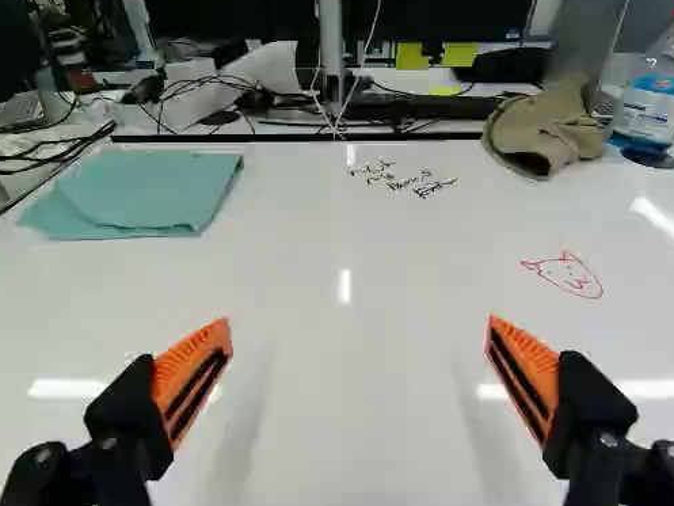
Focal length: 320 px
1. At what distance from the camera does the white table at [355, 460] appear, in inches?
Looks like 8.2 inches.
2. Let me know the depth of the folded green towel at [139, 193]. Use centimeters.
Roughly 45.7 centimeters.
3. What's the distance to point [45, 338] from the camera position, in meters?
Point [45, 338] sits about 0.293 meters away.
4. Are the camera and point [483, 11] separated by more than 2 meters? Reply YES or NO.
NO
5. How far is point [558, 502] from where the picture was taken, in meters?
It's 0.184 meters away.
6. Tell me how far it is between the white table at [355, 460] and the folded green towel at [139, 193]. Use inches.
It comes to 17.1 inches.
